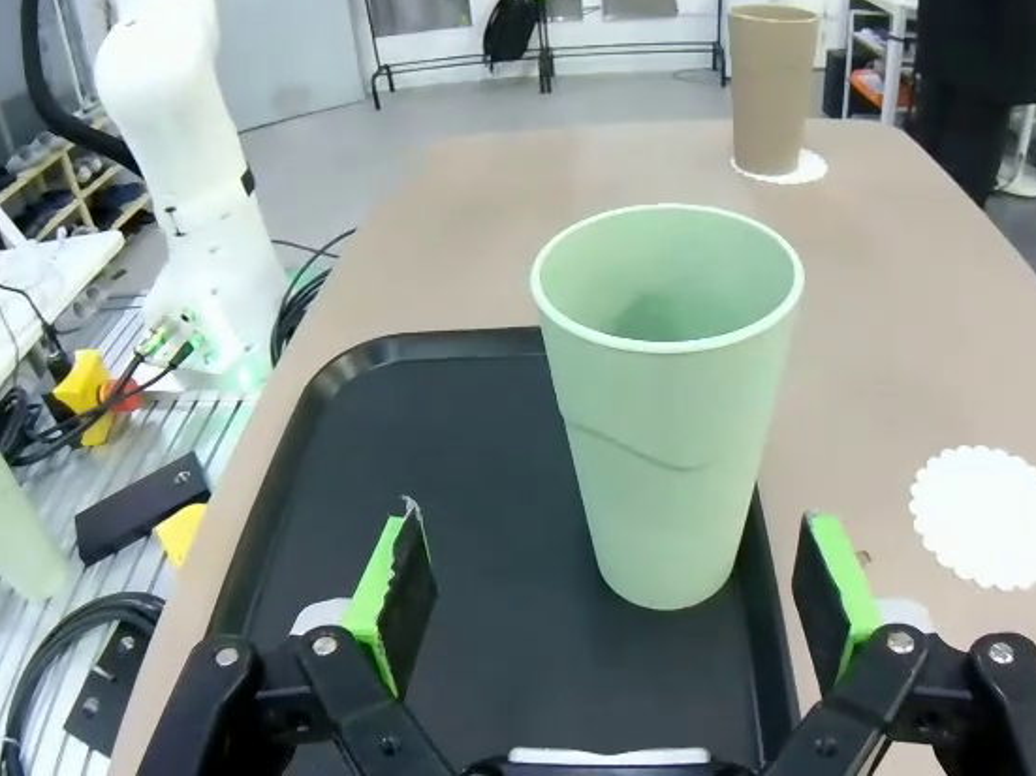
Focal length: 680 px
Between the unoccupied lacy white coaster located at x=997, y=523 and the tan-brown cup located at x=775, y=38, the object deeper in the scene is the tan-brown cup.
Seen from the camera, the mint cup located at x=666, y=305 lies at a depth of 26.9cm.
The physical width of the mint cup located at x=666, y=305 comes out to 7.3cm.
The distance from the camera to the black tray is 27.3cm.
